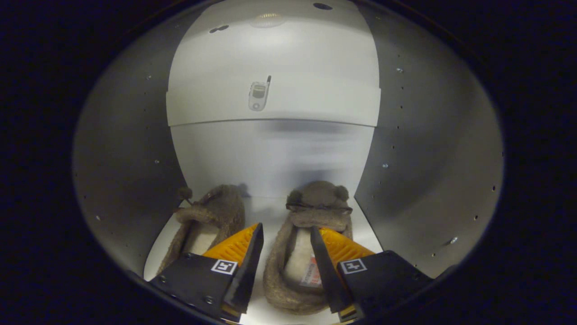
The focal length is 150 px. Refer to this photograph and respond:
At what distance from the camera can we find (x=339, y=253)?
8.3 centimetres

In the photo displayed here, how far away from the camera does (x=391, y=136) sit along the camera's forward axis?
16.4cm

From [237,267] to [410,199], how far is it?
18.0 cm

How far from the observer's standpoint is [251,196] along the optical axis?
0.876 ft

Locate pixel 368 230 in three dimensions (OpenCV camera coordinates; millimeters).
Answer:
(121, 114, 193)

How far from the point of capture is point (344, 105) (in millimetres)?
185

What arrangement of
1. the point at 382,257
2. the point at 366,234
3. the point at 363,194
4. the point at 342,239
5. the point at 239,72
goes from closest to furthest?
the point at 382,257 < the point at 342,239 < the point at 239,72 < the point at 366,234 < the point at 363,194

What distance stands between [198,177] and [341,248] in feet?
0.89

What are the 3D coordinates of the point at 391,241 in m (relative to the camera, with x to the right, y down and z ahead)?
(0.134, 0.114, 0.142)

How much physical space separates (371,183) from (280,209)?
161 millimetres

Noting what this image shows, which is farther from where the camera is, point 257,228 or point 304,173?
point 304,173

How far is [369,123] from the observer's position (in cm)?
19.7

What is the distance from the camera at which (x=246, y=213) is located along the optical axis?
22.9 centimetres

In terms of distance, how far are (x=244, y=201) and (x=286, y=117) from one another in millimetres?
181

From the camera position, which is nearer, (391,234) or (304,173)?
(391,234)

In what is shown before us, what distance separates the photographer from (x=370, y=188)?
0.22 m

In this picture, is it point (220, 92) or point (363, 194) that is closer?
point (220, 92)

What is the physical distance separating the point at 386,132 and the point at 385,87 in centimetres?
8.0

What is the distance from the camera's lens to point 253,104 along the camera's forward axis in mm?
182

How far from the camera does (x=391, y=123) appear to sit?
159mm

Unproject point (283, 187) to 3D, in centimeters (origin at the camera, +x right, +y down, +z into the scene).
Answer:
(-1.5, 3.8, 25.8)

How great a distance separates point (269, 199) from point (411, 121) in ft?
0.86

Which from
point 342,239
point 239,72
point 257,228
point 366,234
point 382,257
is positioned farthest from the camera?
point 366,234
